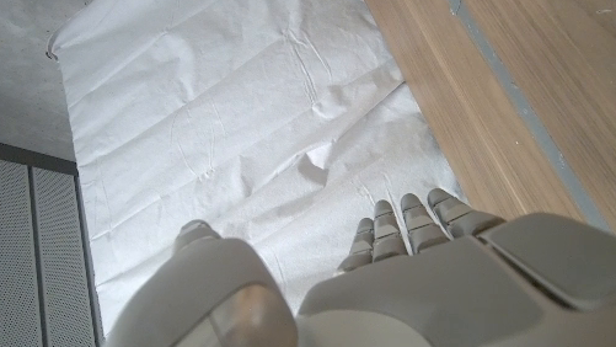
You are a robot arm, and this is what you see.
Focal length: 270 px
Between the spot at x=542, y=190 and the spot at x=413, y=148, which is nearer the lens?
spot at x=542, y=190
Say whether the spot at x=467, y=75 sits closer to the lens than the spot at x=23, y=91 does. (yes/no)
yes
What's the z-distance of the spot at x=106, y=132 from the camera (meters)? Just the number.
0.799
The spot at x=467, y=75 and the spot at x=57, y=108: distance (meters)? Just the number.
1.603
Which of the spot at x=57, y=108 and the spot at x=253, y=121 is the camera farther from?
spot at x=57, y=108
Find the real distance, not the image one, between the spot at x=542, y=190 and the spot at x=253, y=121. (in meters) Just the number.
0.557
